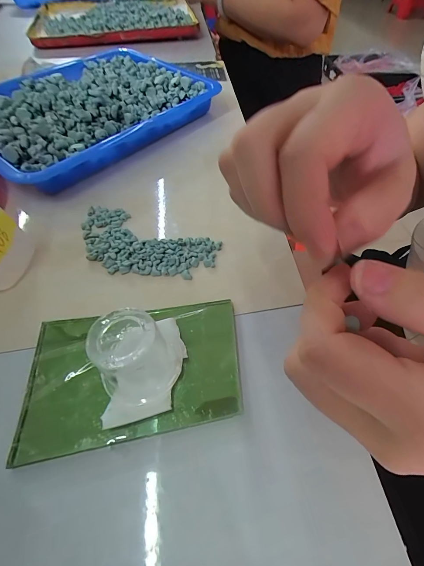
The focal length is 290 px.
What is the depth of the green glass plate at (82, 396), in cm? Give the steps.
Endpoints: (22, 405), (240, 378)
Physical size ~ 11.3 cm
Size in pixels = sqrt((240 - 22)**2 + (405 - 378)**2) = 220 px
Depth = focal length * physical size / size in pixels = 290 * 11.3 / 220 = 14.9 cm
